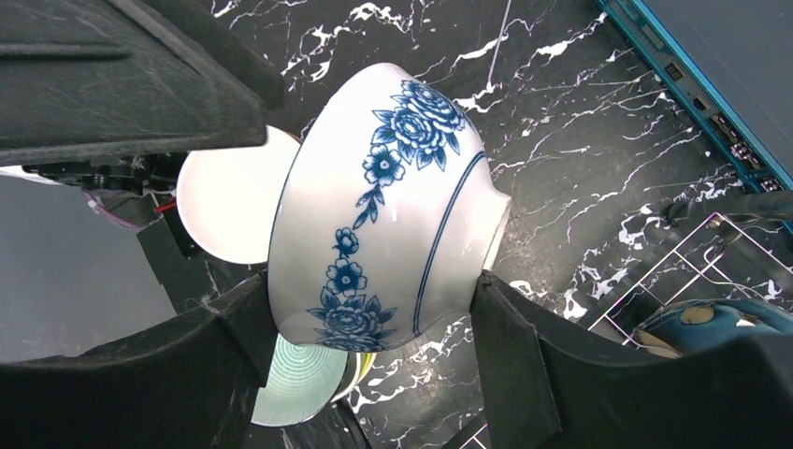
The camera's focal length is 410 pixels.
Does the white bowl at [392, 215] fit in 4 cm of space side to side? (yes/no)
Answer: No
